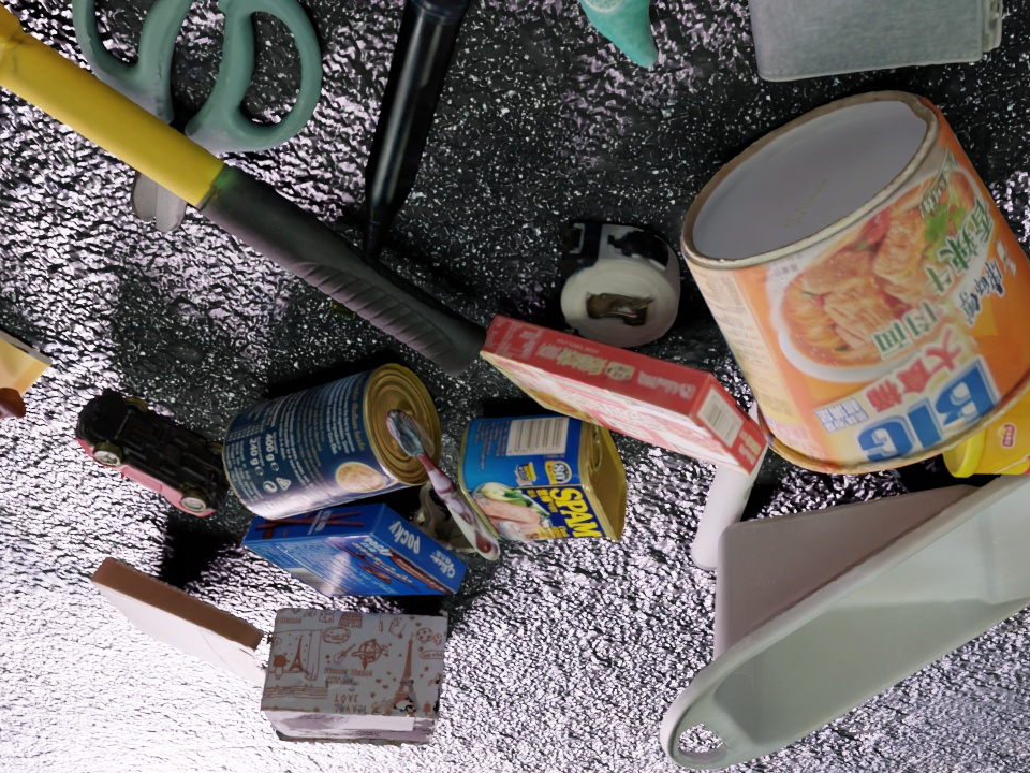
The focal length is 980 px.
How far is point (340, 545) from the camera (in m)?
0.693
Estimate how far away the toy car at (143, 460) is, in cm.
64.8
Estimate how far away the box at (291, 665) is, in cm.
77.7
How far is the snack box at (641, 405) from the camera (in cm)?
52.7
